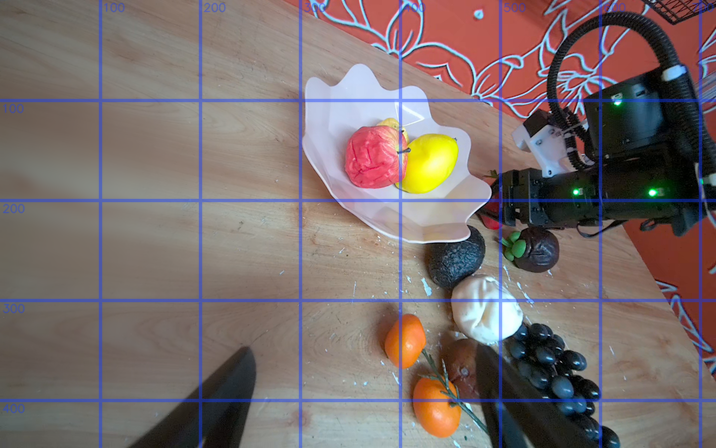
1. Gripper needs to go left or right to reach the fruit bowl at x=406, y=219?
right
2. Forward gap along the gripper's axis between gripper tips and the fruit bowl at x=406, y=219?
0.212 m.
